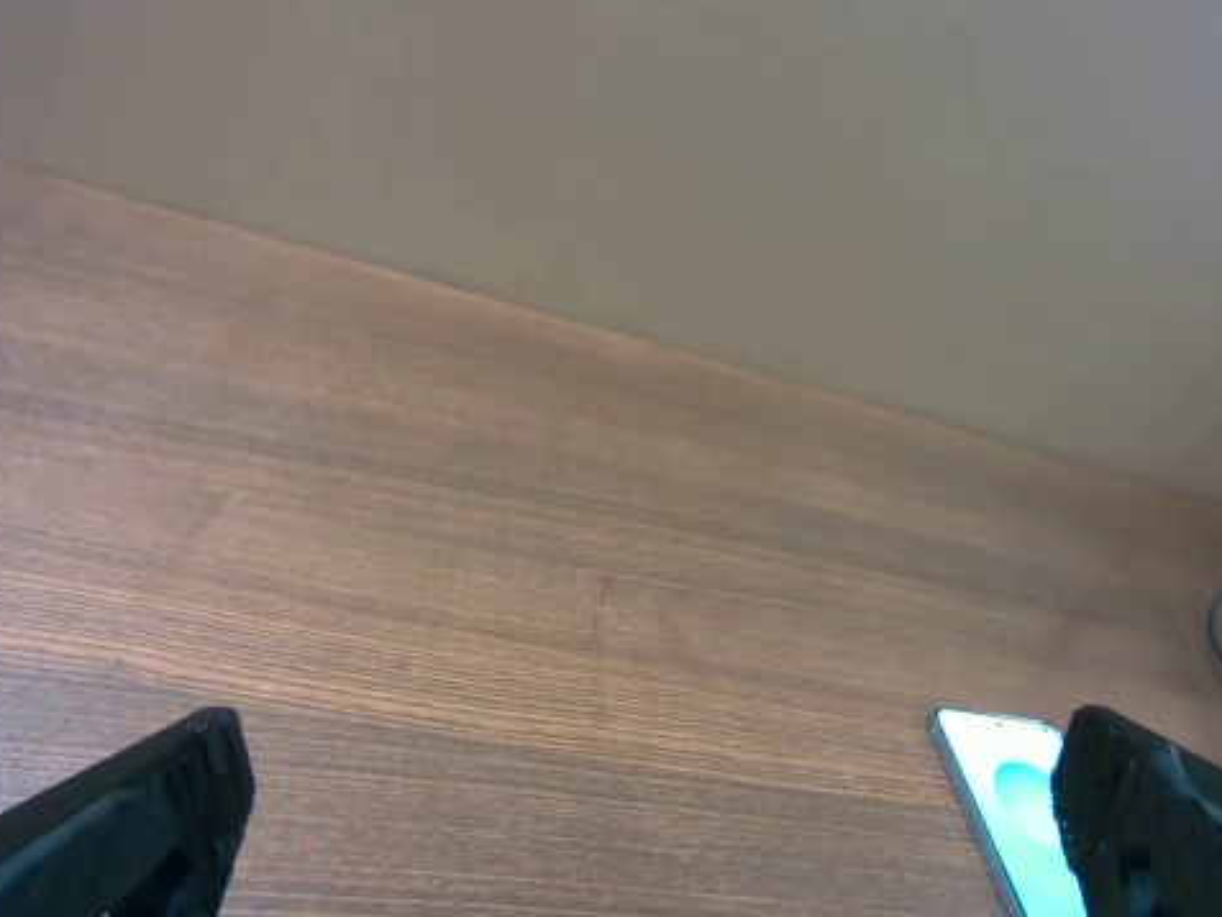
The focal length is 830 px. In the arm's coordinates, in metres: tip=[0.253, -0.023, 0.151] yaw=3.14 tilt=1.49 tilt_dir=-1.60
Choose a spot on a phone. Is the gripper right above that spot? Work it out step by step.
Phone: pixel (997, 749)
Going straight down, the gripper lands: below the picture
Gap right in the picture ≈ 0.215 m
Gap up in the picture ≈ 0.183 m
Picture right, in the arm's axes = (cos(yaw), sin(yaw)) = (cos(3.14), sin(3.14)) = (-1.000, 0.002)
Picture up, in the arm's axes = (-sin(yaw), cos(yaw)) = (-0.002, -1.000)
Move = gap right × picture right + gap up × picture up = 0.215 × (-1.000, 0.002) + 0.183 × (-0.002, -1.000) = (-0.215, -0.183) m
Target = tip + move = (0.253, -0.023) + (-0.215, -0.183) = (0.038, -0.206) m
Distance to move = √((-0.215)² + (-0.183)²) = 0.282 m
Lined up (within 0.02 m)? 0.282 ≥ 0.02, so no
